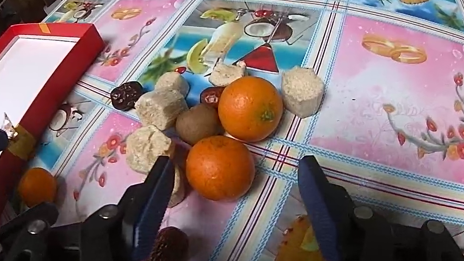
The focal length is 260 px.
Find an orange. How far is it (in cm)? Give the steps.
Location: (220, 164)
Opposite edges: (186, 167), (254, 167)
Apparent size = 254 - 186 = 68 px
Physical size ≈ 3.2 cm
Distance from the camera = focal length · physical size / apparent size = 260 · 3.2 / 68 = 12.2 cm
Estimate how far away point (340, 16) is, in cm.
20.3
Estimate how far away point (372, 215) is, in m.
0.07
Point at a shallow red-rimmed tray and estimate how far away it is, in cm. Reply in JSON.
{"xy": [24, 77], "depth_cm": 24.8}
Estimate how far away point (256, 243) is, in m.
0.11
